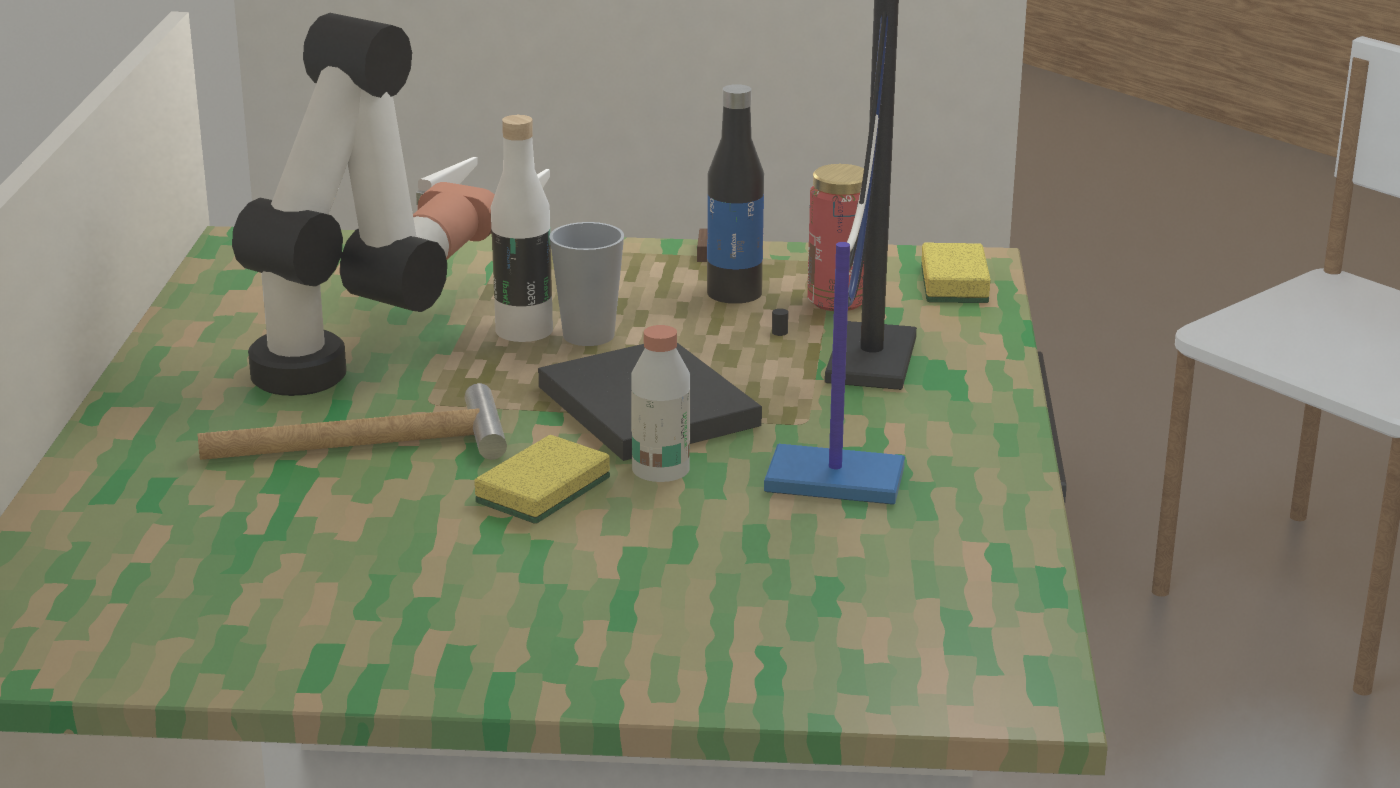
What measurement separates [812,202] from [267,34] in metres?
0.80

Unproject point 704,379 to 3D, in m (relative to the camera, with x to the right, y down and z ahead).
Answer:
(0.004, -0.014, 2.164)

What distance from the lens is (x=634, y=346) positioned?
2232mm

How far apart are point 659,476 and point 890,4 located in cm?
49.5

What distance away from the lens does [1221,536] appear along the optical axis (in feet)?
12.36

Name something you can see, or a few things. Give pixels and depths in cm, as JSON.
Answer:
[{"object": "hammer", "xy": [367, 431], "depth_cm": 206.7}, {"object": "cup", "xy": [587, 280], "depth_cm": 224.5}]

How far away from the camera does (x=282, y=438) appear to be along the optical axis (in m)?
2.05

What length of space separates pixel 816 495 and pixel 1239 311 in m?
1.68

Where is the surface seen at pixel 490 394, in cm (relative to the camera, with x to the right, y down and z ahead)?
(-20.1, 0.0, 213.3)

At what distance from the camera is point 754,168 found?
2.33 m

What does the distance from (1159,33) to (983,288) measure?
360.3 centimetres

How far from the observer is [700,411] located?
2.10 meters

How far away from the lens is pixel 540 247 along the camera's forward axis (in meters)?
2.26

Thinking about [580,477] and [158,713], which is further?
[580,477]

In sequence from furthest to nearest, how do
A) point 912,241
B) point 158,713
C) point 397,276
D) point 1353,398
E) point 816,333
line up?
1. point 1353,398
2. point 912,241
3. point 816,333
4. point 397,276
5. point 158,713

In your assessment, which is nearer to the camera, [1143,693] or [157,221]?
[157,221]

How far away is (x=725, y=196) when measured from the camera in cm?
233.4

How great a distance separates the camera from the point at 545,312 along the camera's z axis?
2293 millimetres
